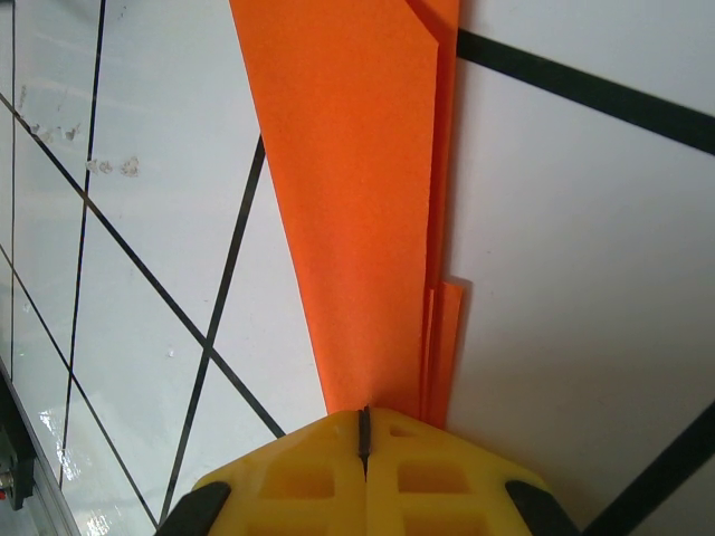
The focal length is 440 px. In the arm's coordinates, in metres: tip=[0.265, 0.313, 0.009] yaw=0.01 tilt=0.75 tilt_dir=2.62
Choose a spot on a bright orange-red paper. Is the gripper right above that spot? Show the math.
Bright orange-red paper: at (351, 77)
Where the gripper would land: (376, 429)
Error right in the image ≈ 0.000 m
Error up in the image ≈ 0.072 m
Image right, in the arm's axes = (cos(yaw), sin(yaw)) = (cos(0.01), sin(0.01)) = (1.000, 0.010)
Image up, in the arm's axes = (-sin(yaw), cos(yaw)) = (-0.010, 1.000)
Move = error right · image right + error up · image up = 0.000 · (1.000, 0.010) + 0.072 · (-0.010, 1.000) = (-0.001, 0.072) m
Goal = tip + move = (0.265, 0.313) + (-0.001, 0.072) = (0.264, 0.385) m
Length of the move = √((-0.001)² + 0.072²) = 0.072 m
Lined up (within 0.02 m)? 0.072 ≥ 0.02, so no
